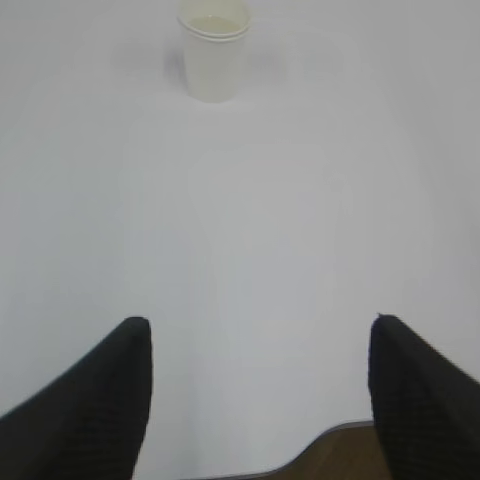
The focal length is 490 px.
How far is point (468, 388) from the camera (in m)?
0.085
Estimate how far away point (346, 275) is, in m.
0.413
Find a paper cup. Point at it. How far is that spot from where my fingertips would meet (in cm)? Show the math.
Where the fingertips would meet: at (261, 353), depth ~ 12.0 cm
Paper cup: at (215, 51), depth ~ 45.7 cm
Forward = object depth - fingertip depth = 45.7 - 12.0 = 33.7 cm
Right of the fingertips ~ -3.6 cm
Down from the fingertips ~ -19.1 cm
Straight-line distance = sqrt(forward**2 + right**2 + down**2) = sqrt(33.7**2 + (-3.6)**2 + (-19.1)**2) = 38.9 cm
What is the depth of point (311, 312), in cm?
38.9
